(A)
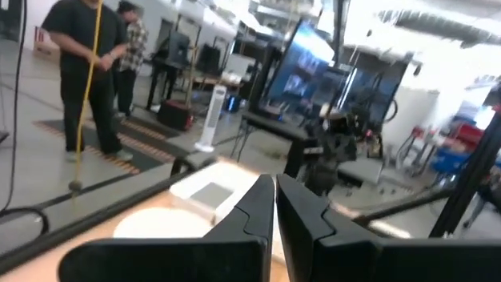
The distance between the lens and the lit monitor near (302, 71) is 1.54 m.
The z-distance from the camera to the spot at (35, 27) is 4.14 m.
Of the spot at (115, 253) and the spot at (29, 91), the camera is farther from the spot at (29, 91).
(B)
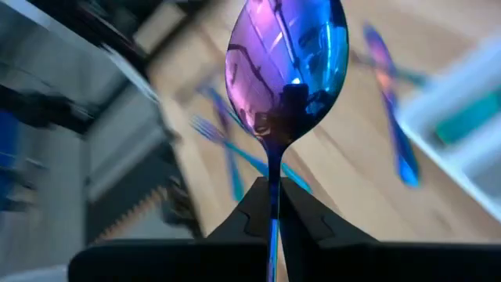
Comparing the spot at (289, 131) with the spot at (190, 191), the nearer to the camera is the spot at (289, 131).
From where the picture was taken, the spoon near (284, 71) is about 0.09 m away.
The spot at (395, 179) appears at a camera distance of 0.28 m.
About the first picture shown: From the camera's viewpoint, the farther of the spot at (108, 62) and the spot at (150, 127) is the spot at (150, 127).
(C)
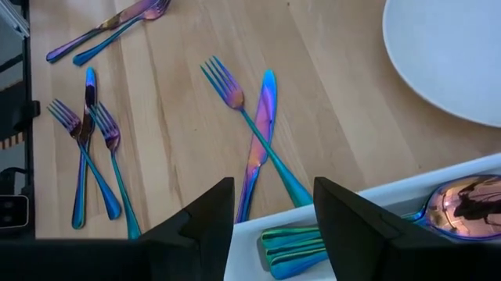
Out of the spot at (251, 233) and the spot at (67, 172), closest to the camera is the spot at (251, 233).
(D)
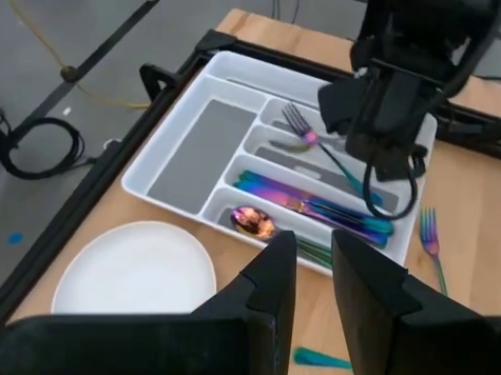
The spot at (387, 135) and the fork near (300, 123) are 0.31 m apart.
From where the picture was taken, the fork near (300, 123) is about 0.57 m away.
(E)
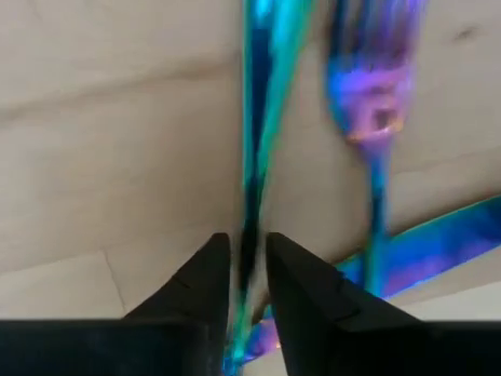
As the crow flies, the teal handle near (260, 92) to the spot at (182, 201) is 0.04 m.
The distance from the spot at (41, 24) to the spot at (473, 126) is 0.13 m.
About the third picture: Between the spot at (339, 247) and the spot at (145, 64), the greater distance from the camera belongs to the spot at (145, 64).
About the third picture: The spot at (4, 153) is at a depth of 0.40 m.
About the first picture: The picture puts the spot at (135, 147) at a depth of 2.80 m.
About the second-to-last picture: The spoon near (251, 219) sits 0.47 m from the camera.
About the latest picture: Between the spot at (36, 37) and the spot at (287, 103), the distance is 0.07 m.
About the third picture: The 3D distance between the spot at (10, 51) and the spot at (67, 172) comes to 0.29 m.
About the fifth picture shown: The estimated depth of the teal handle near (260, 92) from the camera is 0.10 m.
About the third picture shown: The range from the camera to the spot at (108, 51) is 0.38 m.
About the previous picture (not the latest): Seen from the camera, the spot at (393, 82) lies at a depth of 0.26 m.
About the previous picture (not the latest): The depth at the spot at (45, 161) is 1.57 m.
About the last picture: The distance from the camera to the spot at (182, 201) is 0.11 m.
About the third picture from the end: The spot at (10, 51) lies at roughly 0.46 m from the camera.
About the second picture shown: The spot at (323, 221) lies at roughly 0.07 m from the camera.
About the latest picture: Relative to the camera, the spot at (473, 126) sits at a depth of 0.12 m.
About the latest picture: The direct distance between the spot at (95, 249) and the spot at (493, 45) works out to 0.14 m.
